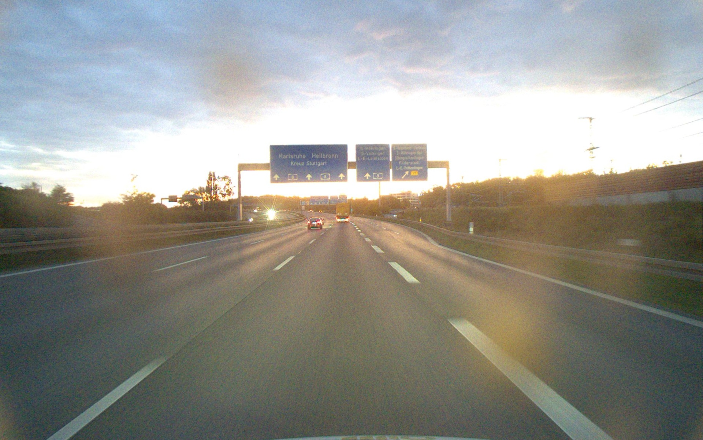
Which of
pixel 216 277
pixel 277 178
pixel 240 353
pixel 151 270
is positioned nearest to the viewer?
pixel 240 353

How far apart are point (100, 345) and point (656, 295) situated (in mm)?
9997

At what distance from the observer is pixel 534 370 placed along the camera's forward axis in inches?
241

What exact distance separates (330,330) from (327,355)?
158cm

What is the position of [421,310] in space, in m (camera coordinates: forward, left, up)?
(10.09, -1.11, -1.53)

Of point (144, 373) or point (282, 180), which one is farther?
point (282, 180)

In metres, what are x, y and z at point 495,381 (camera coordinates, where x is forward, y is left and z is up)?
(5.71, -1.33, -1.52)

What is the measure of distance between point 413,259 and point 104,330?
1579cm

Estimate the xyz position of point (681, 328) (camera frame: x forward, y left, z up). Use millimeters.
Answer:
(8431, -4619, -1519)

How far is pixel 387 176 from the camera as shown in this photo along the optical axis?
225 feet

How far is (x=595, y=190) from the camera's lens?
4780 centimetres

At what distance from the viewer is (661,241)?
30.2 m

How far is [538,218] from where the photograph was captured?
51.3m

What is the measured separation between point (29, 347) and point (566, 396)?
6142 millimetres

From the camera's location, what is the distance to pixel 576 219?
41787 mm

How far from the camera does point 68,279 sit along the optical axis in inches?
607

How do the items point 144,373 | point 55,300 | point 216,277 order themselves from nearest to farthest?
point 144,373, point 55,300, point 216,277

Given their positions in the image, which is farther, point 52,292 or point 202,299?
point 52,292

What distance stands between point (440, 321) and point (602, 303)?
148 inches

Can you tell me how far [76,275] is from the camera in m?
16.5

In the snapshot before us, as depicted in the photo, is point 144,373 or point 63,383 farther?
point 144,373

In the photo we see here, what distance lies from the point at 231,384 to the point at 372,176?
208 feet

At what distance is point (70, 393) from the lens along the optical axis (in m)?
5.34
